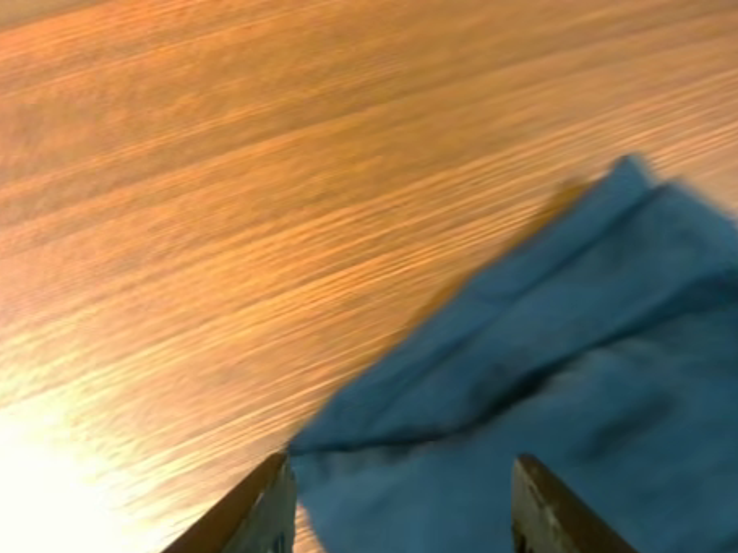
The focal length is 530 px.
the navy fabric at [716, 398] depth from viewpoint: 0.212m
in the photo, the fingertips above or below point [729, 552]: Above
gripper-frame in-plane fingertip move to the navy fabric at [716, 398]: Right by 0.125m; down by 0.059m
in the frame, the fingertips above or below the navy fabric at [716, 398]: Below
